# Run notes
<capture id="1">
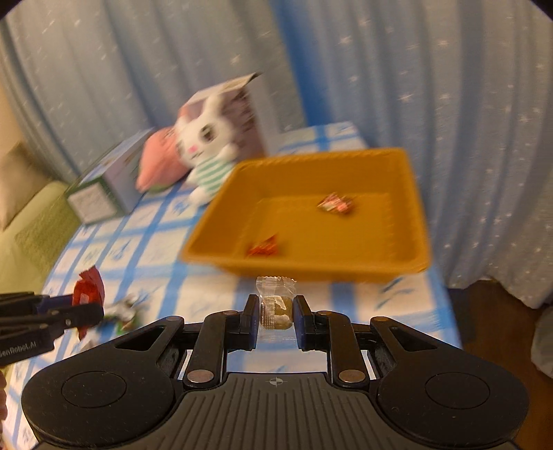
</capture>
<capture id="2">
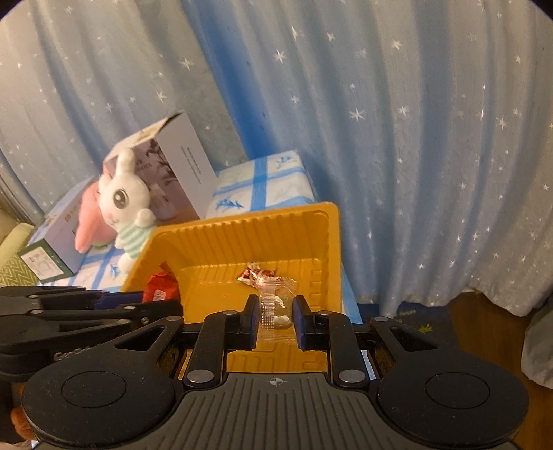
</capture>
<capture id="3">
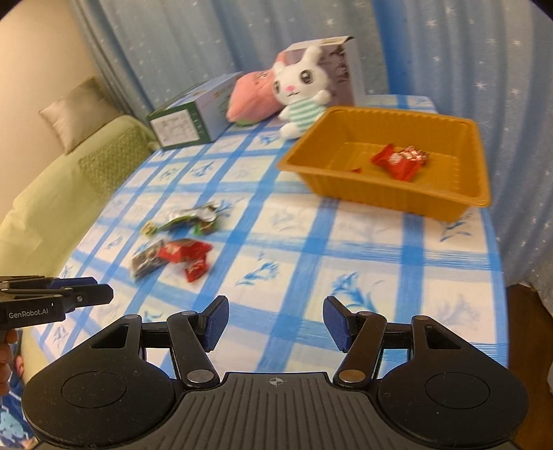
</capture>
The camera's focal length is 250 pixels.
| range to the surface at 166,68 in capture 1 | 60.5 cm. |
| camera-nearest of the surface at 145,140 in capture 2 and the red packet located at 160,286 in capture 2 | The red packet located at 160,286 in capture 2. |
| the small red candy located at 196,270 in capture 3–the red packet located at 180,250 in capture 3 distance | 3.5 cm. |
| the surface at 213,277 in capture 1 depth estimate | 35.7 cm. |
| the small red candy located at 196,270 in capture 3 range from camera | 33.8 cm. |
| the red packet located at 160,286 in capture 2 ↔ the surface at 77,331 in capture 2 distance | 9.3 cm. |
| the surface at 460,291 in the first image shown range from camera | 92.5 cm. |
